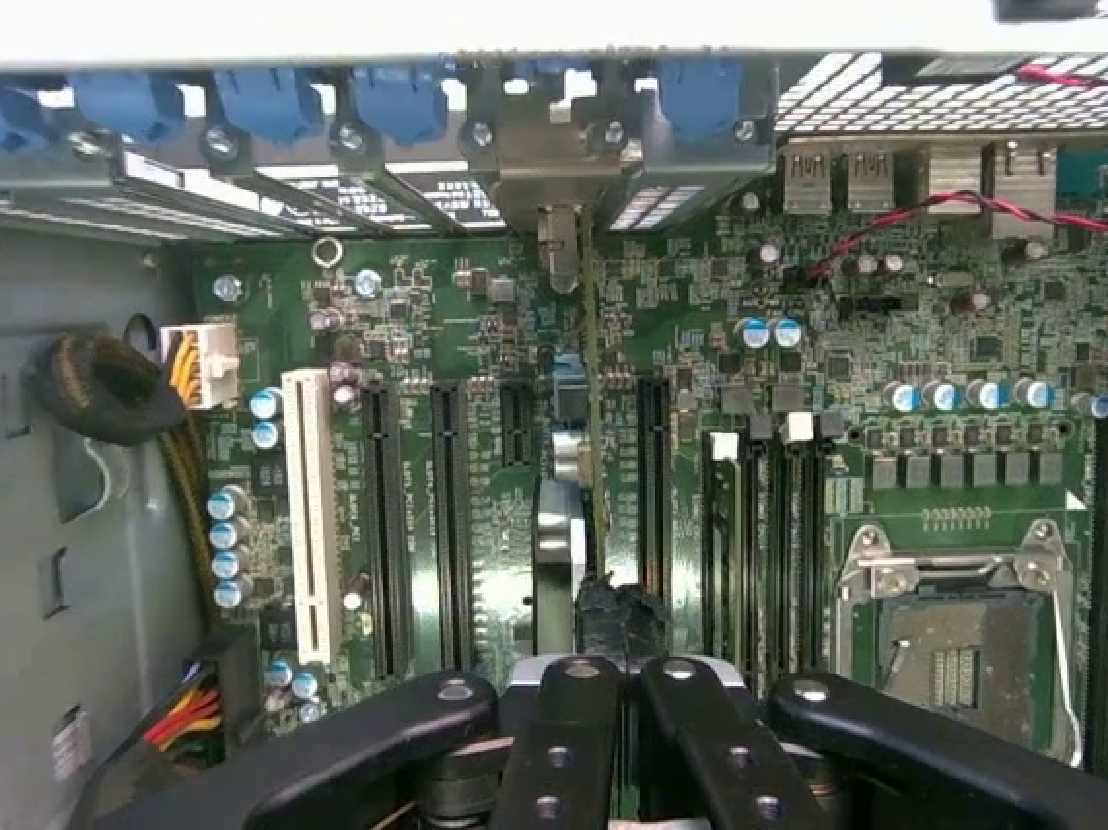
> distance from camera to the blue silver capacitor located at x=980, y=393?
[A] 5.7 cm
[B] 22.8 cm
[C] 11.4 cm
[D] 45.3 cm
[B] 22.8 cm
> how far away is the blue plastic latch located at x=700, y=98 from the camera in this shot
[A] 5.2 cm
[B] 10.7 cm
[B] 10.7 cm
